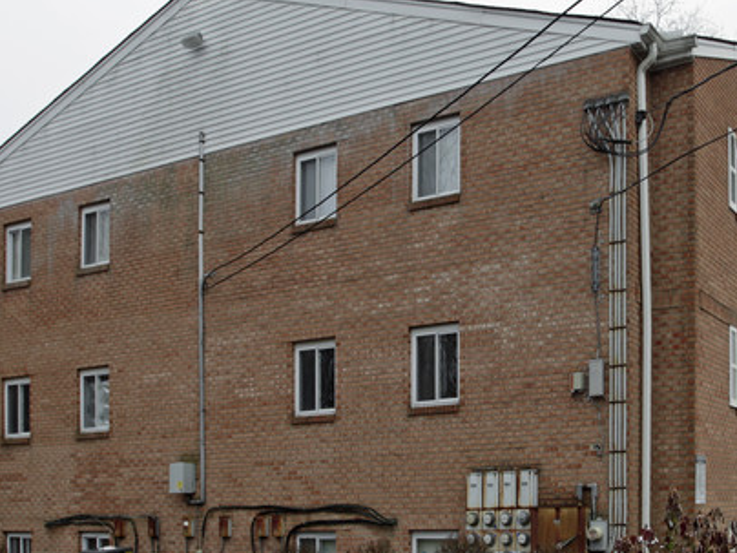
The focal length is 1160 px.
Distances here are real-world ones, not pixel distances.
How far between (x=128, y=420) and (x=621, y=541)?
31.4 feet

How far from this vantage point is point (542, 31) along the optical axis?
47.9ft

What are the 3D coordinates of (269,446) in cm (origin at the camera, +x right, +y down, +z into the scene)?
(-147, 252, 1718)

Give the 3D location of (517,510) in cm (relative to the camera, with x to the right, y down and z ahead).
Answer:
(183, 288, 1417)

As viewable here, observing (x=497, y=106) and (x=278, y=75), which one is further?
(x=278, y=75)

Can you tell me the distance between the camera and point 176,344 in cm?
1875

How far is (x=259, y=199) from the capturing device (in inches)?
707

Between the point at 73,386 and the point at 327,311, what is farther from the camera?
the point at 73,386

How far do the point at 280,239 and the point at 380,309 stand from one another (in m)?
2.32

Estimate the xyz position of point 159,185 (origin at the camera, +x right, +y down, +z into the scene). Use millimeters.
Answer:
(-3485, -1522, 19511)

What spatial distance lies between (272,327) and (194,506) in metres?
3.13

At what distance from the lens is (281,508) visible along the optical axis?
55.0ft

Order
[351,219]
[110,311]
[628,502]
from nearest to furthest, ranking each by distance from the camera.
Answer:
[628,502] < [351,219] < [110,311]

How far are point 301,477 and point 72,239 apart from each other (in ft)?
22.8

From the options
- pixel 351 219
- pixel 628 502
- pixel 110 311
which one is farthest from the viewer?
pixel 110 311

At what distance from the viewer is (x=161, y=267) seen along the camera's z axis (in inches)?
755

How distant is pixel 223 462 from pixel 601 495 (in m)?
6.45

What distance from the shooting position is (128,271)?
19.7m

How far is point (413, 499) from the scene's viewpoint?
50.3ft

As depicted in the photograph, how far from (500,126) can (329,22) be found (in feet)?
12.5

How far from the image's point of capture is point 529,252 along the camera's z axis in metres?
14.7

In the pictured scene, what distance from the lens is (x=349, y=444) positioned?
53.0 ft

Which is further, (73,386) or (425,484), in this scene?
(73,386)
